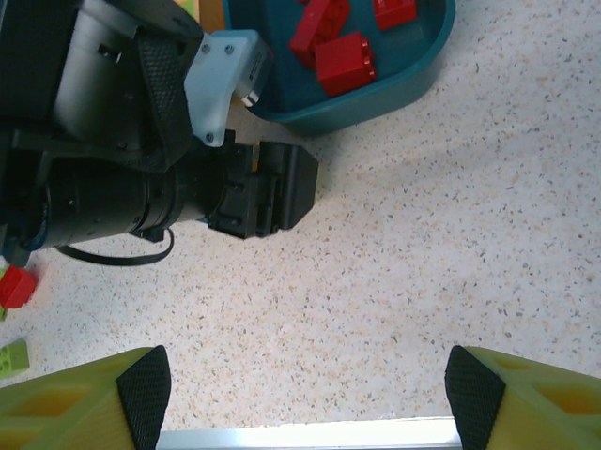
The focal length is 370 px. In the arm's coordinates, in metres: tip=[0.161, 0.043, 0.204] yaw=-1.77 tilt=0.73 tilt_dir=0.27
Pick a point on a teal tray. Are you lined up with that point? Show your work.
Teal tray: at (295, 102)
Where the gripper would land if lowered straight down: (406, 318)
Gap right in the image ~ -0.087 m
Gap up in the image ~ 0.192 m
Image right, in the arm's axes = (cos(yaw), sin(yaw)) = (cos(-1.77), sin(-1.77)) = (-0.198, -0.980)
Image up, in the arm's axes = (-sin(yaw), cos(yaw)) = (0.980, -0.198)
Move = gap right * image right + gap up * image up = -0.087 * (-0.198, -0.980) + 0.192 * (0.980, -0.198) = (0.205, 0.047) m
Target = tip + move = (0.161, 0.043) + (0.205, 0.047) = (0.366, 0.090) m
Length of the move = sqrt(0.205**2 + 0.047**2) = 0.210 m
Lined up (within 0.02 m)? 0.210 >= 0.02, so no
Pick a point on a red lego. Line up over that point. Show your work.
Red lego: at (345, 58)
Where the gripper would land if lowered straight down: (406, 318)
Gap right in the image ~ -0.031 m
Gap up in the image ~ 0.202 m
Image right, in the arm's axes = (cos(yaw), sin(yaw)) = (cos(-1.77), sin(-1.77)) = (-0.198, -0.980)
Image up, in the arm's axes = (-sin(yaw), cos(yaw)) = (0.980, -0.198)
Move = gap right * image right + gap up * image up = -0.031 * (-0.198, -0.980) + 0.202 * (0.980, -0.198) = (0.204, -0.010) m
Target = tip + move = (0.161, 0.043) + (0.204, -0.010) = (0.365, 0.033) m
Length of the move = sqrt(0.204**2 + (-0.010)**2) = 0.204 m
Lined up before moving (within 0.02 m)? 0.204 >= 0.02, so no
